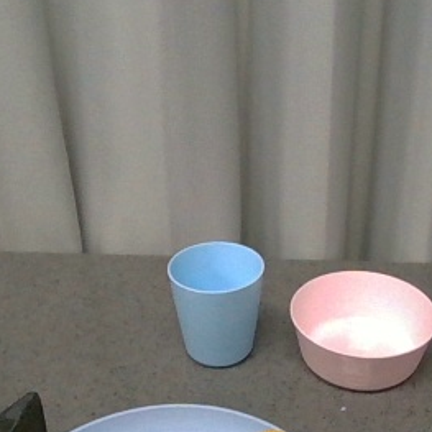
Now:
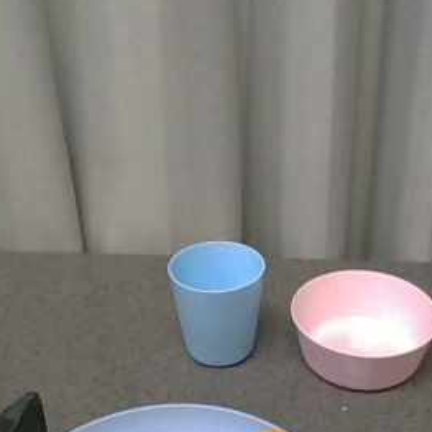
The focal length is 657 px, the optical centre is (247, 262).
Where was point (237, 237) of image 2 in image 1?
[236, 238]
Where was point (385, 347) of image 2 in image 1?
[384, 347]
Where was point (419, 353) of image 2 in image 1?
[418, 354]
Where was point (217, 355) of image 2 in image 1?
[216, 356]
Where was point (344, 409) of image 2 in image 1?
[343, 410]
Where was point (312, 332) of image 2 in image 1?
[312, 333]
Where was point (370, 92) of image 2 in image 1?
[369, 94]
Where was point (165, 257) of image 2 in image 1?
[164, 257]
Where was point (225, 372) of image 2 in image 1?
[225, 372]
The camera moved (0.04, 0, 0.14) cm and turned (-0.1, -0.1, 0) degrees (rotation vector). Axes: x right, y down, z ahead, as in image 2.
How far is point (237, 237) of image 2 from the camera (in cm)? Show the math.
In image 1: (236, 238)
Lens distortion: small
Corrected for the turn = (236, 238) rotated by (0.1, 0.1, 0) degrees = (237, 237)
Shift in x = 237 − 237 = 0 px, too small to triangulate
Depth by eye ≈ 71.6 cm
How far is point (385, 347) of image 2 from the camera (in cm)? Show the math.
In image 1: (384, 347)
Lens distortion: small
Corrected for the turn = (384, 347) rotated by (0.1, 0.1, 0) degrees = (385, 346)
Shift in y = 346 − 347 = -1 px, too small to triangulate
Depth by eye ≈ 56.5 cm
